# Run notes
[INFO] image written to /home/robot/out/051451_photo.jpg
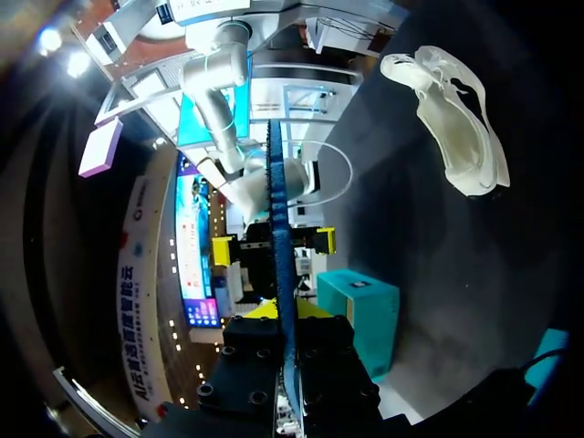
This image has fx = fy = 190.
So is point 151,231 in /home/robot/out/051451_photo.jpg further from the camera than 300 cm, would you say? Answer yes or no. yes
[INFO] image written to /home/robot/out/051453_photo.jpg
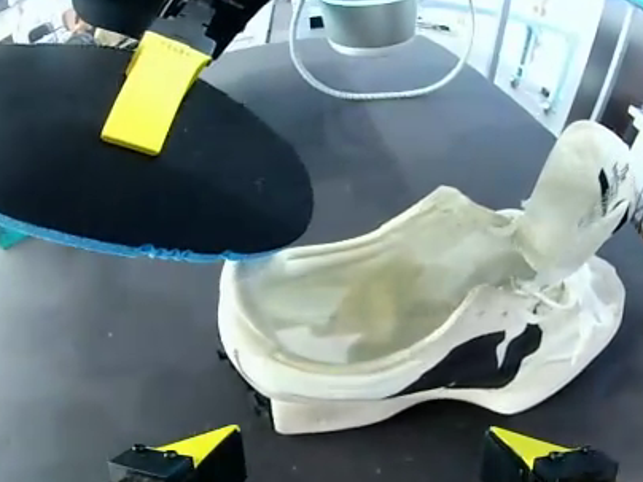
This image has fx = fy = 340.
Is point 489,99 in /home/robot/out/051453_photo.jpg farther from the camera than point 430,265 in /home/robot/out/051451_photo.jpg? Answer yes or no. yes
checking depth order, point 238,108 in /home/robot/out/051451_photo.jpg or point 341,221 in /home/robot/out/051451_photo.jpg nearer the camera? point 341,221 in /home/robot/out/051451_photo.jpg
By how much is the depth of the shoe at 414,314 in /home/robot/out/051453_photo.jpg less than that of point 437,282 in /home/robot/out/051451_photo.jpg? 9.3 cm
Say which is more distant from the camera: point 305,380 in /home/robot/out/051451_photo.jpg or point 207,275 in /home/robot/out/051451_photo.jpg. point 207,275 in /home/robot/out/051451_photo.jpg
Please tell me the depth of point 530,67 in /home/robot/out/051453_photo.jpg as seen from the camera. 242.5 cm
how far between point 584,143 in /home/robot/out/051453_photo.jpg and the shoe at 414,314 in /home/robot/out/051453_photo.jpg 14.3 cm
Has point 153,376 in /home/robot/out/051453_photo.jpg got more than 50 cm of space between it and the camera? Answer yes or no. no
